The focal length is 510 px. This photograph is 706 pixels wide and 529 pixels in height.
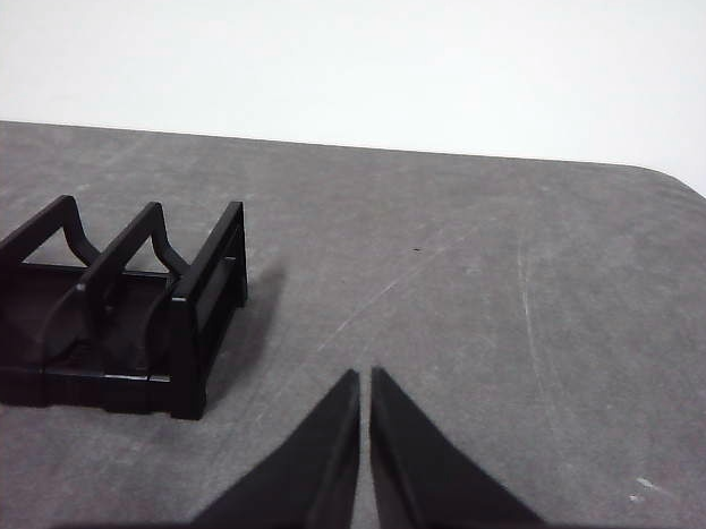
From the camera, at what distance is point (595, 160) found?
0.707m

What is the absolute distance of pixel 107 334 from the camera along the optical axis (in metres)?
0.267

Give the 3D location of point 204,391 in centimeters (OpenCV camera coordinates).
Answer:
(-8.2, 7.0, 28.5)

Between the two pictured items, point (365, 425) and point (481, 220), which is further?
point (481, 220)

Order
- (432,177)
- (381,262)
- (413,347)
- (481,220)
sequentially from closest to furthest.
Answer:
(413,347) < (381,262) < (481,220) < (432,177)

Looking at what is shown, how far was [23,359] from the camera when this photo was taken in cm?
27.5

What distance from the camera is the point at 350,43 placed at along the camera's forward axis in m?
0.649

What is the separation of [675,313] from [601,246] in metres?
0.109

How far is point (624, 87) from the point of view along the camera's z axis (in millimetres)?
660

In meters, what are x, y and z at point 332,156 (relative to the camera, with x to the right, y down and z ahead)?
(-0.027, -0.141, 0.670)

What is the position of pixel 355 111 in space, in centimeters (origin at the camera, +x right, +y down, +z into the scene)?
(0.3, -20.7, 68.9)

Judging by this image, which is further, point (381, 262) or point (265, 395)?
point (381, 262)

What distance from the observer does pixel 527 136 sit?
2.284 feet

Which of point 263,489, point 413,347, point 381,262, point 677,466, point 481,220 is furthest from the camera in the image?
point 481,220

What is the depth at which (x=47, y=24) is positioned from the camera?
653mm

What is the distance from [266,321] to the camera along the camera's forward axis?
35.9cm

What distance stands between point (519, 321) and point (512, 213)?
20.2cm

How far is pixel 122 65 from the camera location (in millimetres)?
674

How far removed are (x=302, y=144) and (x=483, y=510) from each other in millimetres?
678

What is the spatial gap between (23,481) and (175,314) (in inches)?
4.12

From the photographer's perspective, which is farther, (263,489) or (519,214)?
(519,214)

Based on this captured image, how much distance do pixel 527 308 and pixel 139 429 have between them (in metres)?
0.278

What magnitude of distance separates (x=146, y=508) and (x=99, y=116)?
0.621 m
